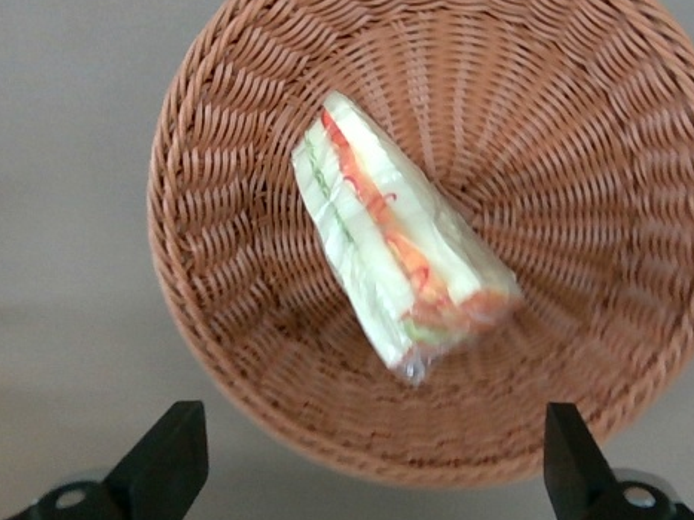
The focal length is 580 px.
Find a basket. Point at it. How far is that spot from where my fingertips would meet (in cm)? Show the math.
Where the fingertips would meet: at (380, 410), depth ≈ 16.3 cm
Basket: at (242, 54), depth ≈ 28.0 cm
Ahead = object depth − fingertip depth = 28.0 − 16.3 = 11.7 cm
Right of the fingertips ≈ -7.6 cm
Down from the fingertips ≈ -13.6 cm
Distance = √(ahead² + right² + down²) = √(11.7² + (-7.6)² + (-13.6)²) = 19.5 cm
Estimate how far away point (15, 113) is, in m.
0.332
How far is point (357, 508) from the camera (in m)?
0.390
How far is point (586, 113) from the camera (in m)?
0.313
